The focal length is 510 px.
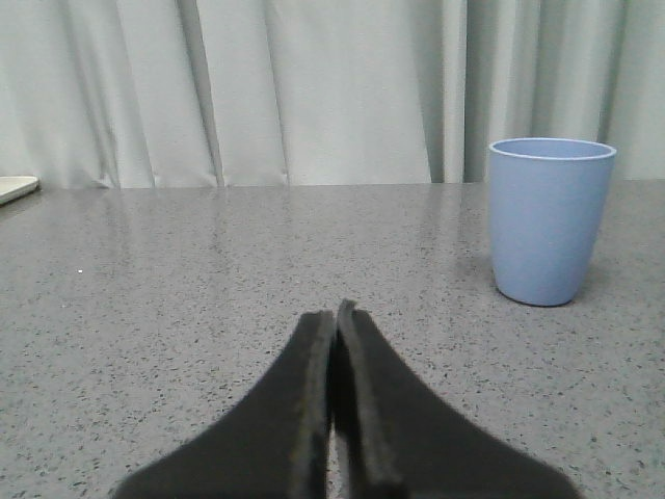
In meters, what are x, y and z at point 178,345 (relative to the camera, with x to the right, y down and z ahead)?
(-0.096, 0.074, 0.316)

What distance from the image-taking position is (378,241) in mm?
484

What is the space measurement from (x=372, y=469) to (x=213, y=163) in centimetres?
66.3

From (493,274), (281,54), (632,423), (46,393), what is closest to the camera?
(632,423)

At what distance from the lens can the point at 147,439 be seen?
239 millimetres

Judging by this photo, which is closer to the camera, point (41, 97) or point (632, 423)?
point (632, 423)

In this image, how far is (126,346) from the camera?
316 millimetres

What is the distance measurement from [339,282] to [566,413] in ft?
0.622

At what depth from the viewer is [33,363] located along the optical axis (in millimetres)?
301

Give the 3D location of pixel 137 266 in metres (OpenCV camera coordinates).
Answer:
(-0.168, 0.034, 0.440)

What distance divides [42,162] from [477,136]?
59.6 cm

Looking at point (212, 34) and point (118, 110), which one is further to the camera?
point (118, 110)

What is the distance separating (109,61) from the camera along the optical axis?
0.652m

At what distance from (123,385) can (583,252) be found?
0.294 metres

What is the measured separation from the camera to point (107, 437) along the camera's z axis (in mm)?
241

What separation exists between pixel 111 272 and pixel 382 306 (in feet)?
0.754

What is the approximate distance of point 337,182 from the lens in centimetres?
69.9

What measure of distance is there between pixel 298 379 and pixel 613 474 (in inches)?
7.55

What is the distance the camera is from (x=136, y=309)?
364 mm

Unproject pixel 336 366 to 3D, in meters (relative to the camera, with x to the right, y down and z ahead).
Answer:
(0.001, 0.029, 0.108)

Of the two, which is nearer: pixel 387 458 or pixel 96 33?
pixel 387 458

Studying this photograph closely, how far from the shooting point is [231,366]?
0.293 m

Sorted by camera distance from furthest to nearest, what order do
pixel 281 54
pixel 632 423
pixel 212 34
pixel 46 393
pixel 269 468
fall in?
1. pixel 281 54
2. pixel 212 34
3. pixel 46 393
4. pixel 632 423
5. pixel 269 468
